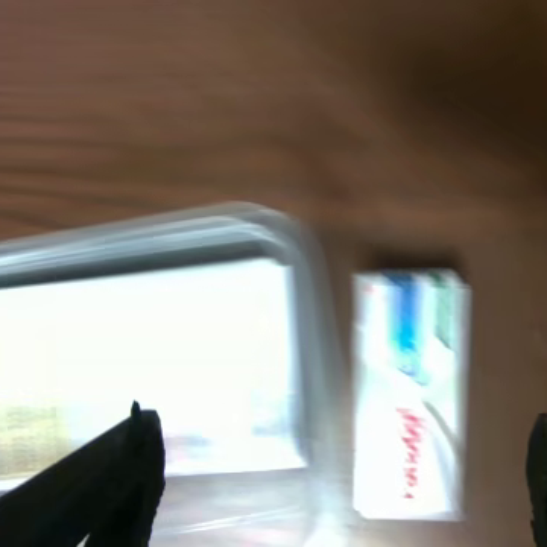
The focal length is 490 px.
> how far do I still have to push forward to be even with the container @ (160,310)
I need it in m.
approx. 0.16 m
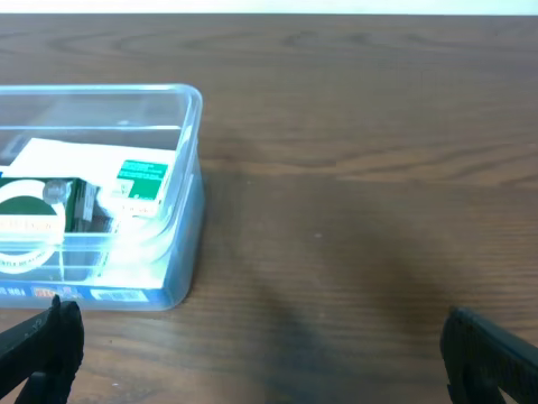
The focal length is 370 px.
> how far do I still have to push forward to be even with the container @ (128,268)
I need it in m.
approx. 0.11 m
